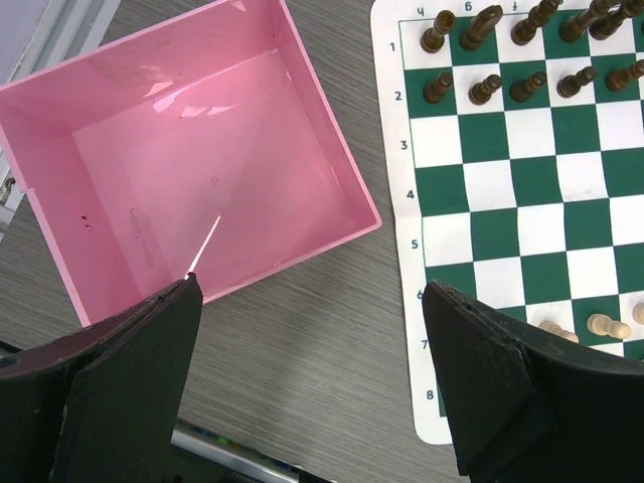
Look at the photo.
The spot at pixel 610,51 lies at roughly 30.1 centimeters from the camera.
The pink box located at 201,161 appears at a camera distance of 27.9 centimeters.
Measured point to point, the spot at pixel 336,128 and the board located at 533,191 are 17.3 centimeters apart.
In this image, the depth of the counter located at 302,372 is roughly 28.4 centimeters.
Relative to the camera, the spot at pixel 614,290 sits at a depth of 29.8 centimeters.
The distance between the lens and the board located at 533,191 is 29.5 centimeters.
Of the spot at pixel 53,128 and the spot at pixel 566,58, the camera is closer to the spot at pixel 53,128.
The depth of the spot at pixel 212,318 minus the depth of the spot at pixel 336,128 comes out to 6.6 centimeters.
